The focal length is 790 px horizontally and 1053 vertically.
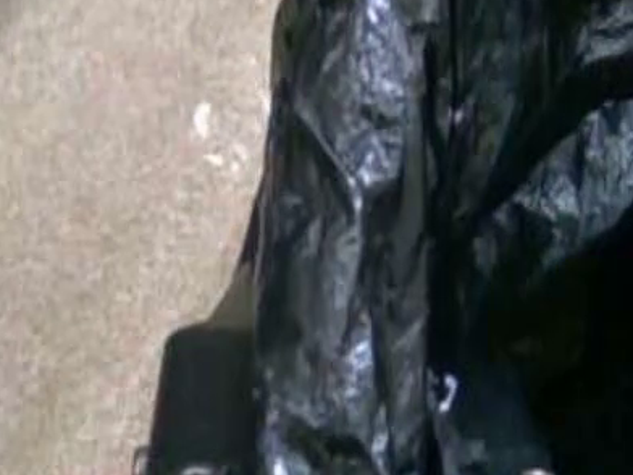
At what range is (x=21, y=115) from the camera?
1.274ft

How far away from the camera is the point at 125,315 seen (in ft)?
1.179

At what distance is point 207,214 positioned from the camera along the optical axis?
38.1cm

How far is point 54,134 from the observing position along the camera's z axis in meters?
0.387

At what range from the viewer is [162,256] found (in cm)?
37.1
